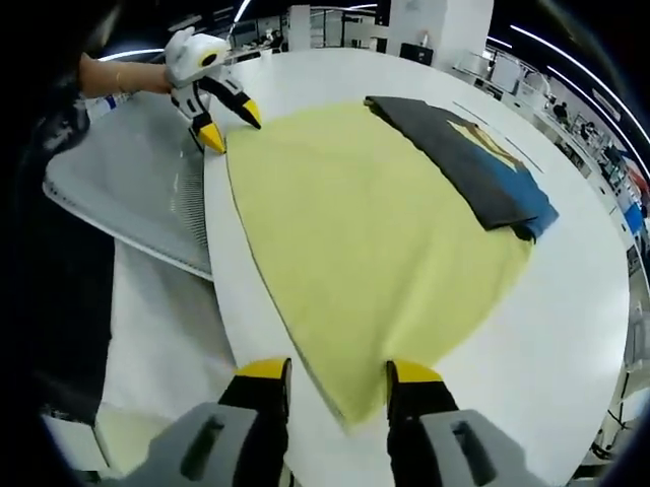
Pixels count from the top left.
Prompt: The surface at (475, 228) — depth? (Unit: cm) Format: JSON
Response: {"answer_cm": 17.1}

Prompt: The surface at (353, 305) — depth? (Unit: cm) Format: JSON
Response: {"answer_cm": 13.2}

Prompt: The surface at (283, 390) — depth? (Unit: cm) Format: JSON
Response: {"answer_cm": 7.9}

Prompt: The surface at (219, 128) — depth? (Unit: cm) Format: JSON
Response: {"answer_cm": 28.2}

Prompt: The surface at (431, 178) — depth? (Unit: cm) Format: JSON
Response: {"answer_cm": 20.0}

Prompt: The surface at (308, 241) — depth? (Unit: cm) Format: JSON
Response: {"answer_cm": 15.5}

